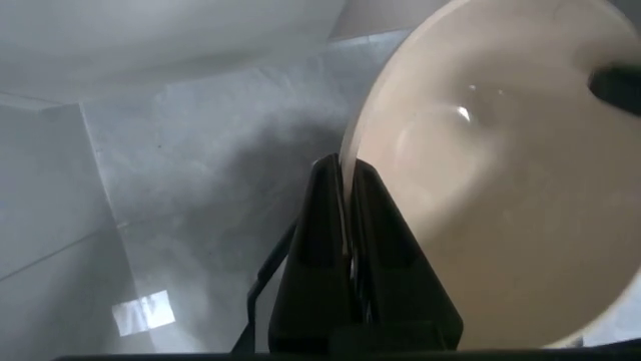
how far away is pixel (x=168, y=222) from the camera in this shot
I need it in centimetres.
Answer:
Roughly 63.6 centimetres.
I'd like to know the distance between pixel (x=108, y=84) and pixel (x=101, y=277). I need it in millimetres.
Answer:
Roughly 330 millimetres.
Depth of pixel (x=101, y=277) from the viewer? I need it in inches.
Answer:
Roughly 21.7 inches.
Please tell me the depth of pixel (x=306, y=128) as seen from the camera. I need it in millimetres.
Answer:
Roughly 650 millimetres.
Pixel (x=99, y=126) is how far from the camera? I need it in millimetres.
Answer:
Roughly 594 millimetres.
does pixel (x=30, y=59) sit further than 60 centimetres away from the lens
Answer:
No.
